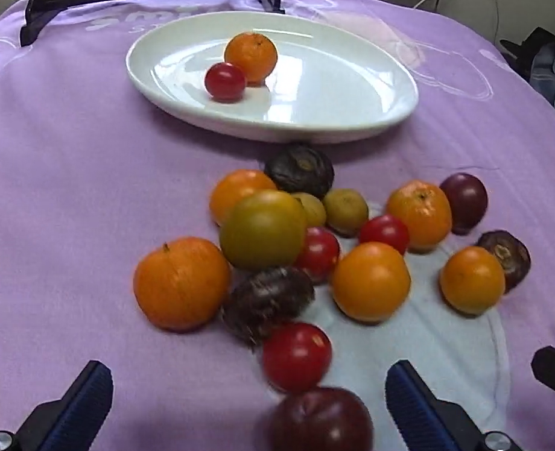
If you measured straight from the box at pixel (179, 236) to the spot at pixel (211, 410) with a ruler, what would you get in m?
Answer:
Box not visible.
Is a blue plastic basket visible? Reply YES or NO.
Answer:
NO.
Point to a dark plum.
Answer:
(321, 446)
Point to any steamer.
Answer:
Not found.
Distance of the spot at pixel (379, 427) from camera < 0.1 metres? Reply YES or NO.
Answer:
NO.
